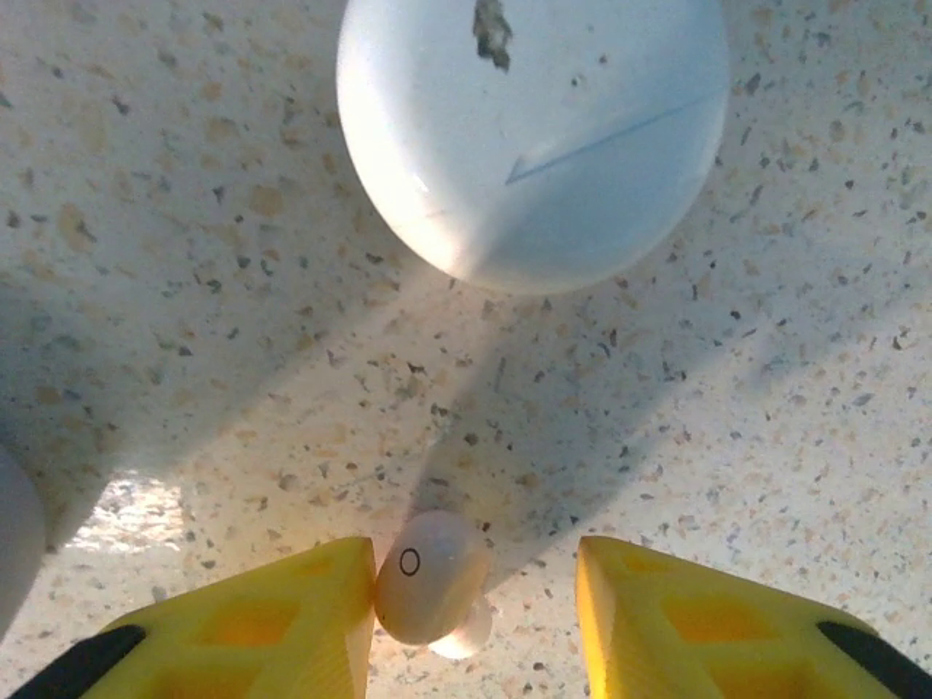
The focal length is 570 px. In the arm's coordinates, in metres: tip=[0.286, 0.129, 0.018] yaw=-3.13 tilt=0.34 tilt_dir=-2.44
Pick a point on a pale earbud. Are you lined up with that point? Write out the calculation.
Pale earbud: pixel (430, 575)
Where the gripper would land: (476, 567)
Error right in the image ~ -0.010 m
Error up in the image ~ 0.005 m
Image right, in the arm's axes = (cos(yaw), sin(yaw)) = (cos(-3.13), sin(-3.13)) = (-1.000, -0.012)
Image up, in the arm's axes = (-sin(yaw), cos(yaw)) = (0.012, -1.000)
Move = error right * image right + error up * image up = -0.010 * (-1.000, -0.012) + 0.005 * (0.012, -1.000) = (0.010, -0.005) m
Target = tip + move = (0.286, 0.129) + (0.010, -0.005) = (0.296, 0.124) m
Distance to move = sqrt(0.010**2 + (-0.005)**2) = 0.011 m
Lined up (within 0.02 m)? 0.011 < 0.02, so yes
